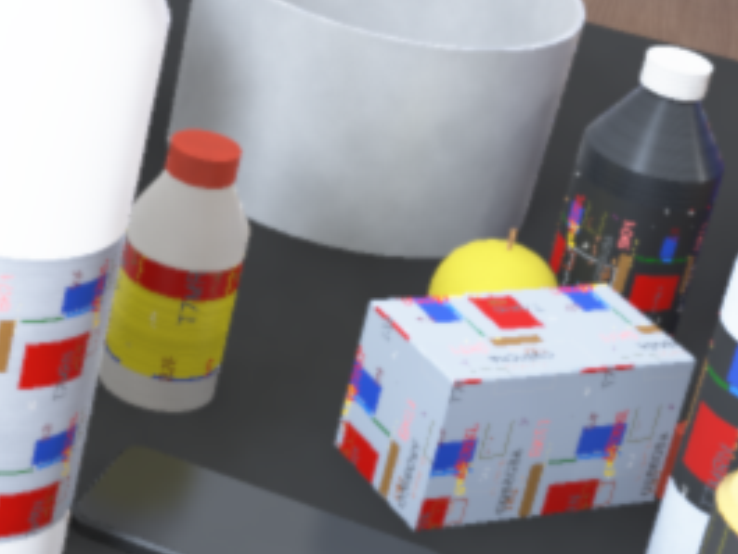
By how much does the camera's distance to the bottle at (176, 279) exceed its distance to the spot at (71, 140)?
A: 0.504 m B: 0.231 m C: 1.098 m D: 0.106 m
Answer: B
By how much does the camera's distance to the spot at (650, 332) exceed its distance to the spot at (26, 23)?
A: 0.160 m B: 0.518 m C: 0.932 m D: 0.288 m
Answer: D
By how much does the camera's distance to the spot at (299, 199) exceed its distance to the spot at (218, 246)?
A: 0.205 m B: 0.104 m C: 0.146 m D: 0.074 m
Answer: A
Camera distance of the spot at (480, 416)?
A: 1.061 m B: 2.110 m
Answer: A
